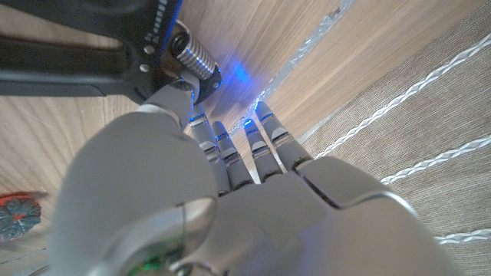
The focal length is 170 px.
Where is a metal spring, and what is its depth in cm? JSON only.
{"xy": [188, 50], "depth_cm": 9.3}
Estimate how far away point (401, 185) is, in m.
0.299
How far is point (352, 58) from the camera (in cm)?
17.9
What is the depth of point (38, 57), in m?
0.071
